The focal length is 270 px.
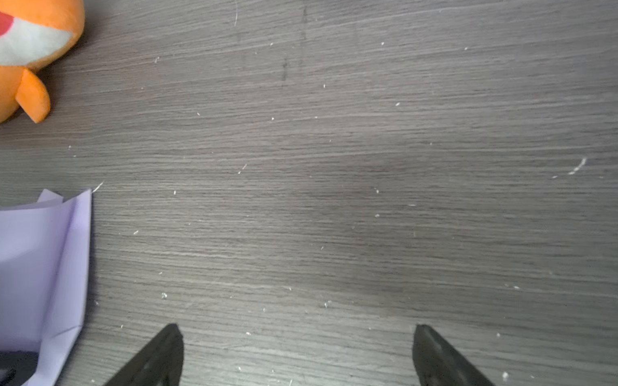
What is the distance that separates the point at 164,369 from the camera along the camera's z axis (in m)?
0.083

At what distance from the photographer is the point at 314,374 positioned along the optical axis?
0.534ft

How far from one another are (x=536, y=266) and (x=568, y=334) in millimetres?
31

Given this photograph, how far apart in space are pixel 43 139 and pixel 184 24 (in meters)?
0.174

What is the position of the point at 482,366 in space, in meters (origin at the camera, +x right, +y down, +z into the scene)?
(0.089, 0.083, 0.147)

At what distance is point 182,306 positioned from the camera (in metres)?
0.189

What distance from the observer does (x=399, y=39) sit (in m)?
0.193

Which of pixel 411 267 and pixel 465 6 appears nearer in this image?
pixel 411 267

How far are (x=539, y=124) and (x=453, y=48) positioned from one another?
0.224 ft

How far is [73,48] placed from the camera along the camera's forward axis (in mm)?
270

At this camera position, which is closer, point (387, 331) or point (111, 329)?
point (387, 331)

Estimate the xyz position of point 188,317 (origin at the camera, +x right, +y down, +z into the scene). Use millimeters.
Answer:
(-83, 80, 186)

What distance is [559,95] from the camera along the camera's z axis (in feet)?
0.537

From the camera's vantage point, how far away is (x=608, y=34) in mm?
165

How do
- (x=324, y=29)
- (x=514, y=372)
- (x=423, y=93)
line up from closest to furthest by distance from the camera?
(x=514, y=372) → (x=423, y=93) → (x=324, y=29)

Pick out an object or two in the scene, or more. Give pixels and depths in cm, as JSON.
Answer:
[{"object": "pale-lavender paper plane", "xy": [27, 274], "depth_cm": 22.2}, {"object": "dark grey wood-grain tabletop", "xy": [388, 190], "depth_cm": 17.4}]

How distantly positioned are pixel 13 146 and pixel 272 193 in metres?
0.286

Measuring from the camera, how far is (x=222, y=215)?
196mm
